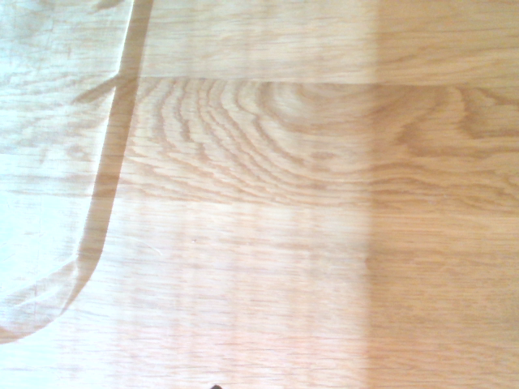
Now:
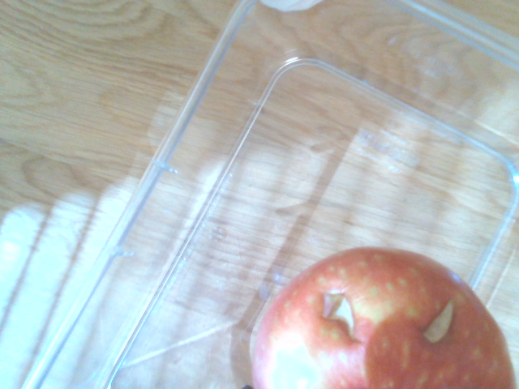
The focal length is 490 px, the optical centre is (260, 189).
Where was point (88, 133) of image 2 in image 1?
out of view
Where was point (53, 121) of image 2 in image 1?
out of view
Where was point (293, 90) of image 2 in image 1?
out of view
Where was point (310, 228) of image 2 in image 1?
out of view
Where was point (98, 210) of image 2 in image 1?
out of view
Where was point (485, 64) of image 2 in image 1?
out of view
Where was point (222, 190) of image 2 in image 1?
out of view
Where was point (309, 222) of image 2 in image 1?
out of view
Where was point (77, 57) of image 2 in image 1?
out of view
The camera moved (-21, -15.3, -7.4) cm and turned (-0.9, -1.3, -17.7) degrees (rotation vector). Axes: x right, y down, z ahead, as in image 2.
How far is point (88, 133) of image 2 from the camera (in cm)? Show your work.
In image 1: out of view, so can't triangulate
Depth by eye ≈ 26.3 cm
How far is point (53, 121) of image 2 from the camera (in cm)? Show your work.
In image 1: out of view, so can't triangulate
Depth by eye ≈ 26.3 cm
